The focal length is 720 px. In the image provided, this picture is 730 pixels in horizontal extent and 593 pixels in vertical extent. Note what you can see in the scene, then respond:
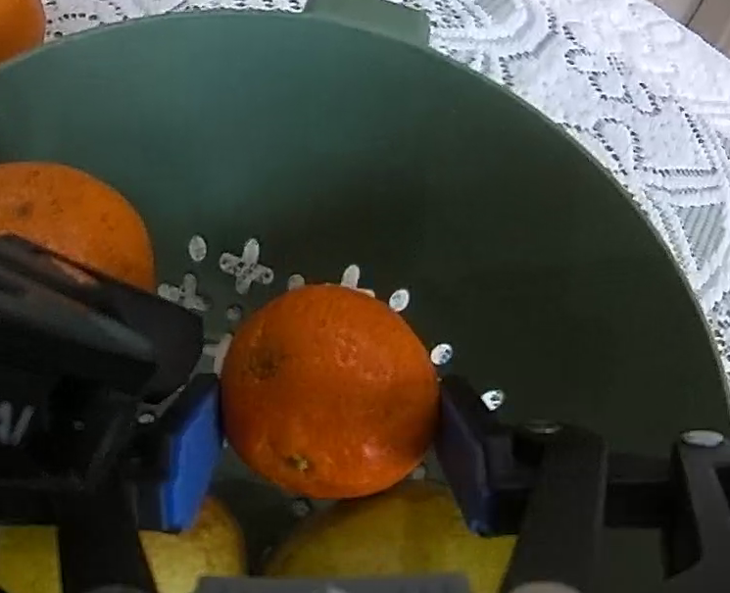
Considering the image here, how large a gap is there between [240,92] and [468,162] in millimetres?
62

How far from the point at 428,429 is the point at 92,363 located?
8.5cm

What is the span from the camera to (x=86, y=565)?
0.211ft

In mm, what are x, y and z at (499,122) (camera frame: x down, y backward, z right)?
(-43, -179, 34)

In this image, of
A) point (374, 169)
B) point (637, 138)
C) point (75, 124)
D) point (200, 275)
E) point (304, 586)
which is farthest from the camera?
point (637, 138)

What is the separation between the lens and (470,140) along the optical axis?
0.184 m

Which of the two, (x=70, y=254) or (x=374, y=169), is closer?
(x=70, y=254)

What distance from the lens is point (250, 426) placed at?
0.428 feet

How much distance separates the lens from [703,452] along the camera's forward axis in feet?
0.294

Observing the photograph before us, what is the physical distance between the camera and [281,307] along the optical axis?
13.7 cm

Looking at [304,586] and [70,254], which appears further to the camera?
[70,254]

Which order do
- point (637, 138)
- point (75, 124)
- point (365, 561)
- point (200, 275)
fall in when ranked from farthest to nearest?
1. point (637, 138)
2. point (200, 275)
3. point (75, 124)
4. point (365, 561)

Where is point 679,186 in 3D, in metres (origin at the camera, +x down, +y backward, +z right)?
(-0.045, -0.298, 0.137)

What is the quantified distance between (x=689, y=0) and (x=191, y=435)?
0.464 metres

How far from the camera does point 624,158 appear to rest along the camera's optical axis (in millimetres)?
298

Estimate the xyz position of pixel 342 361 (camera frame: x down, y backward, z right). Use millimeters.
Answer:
(11, -128, -4)

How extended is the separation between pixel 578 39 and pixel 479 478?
28.4 cm

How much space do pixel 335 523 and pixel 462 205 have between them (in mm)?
92

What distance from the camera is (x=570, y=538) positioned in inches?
2.81

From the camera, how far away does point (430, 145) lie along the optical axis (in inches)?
7.45

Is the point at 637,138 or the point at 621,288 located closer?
the point at 621,288

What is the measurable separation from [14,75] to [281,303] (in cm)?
8.3

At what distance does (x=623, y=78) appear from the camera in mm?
324
